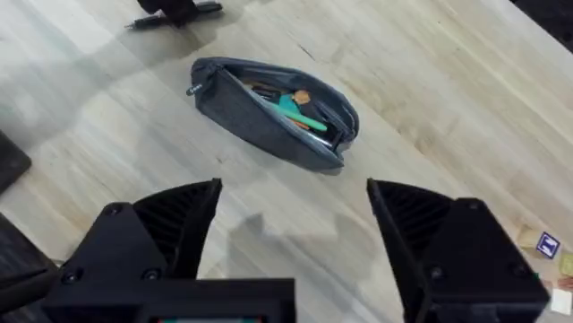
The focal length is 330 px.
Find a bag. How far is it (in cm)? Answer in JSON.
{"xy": [245, 91], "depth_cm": 39.3}
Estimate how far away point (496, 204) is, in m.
0.50
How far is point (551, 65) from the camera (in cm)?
54.6
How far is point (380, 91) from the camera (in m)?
0.51
